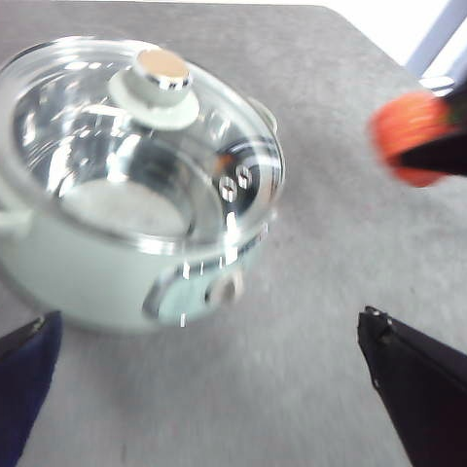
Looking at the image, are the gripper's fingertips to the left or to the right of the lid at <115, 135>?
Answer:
Right
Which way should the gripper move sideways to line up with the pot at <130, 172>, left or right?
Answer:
Left
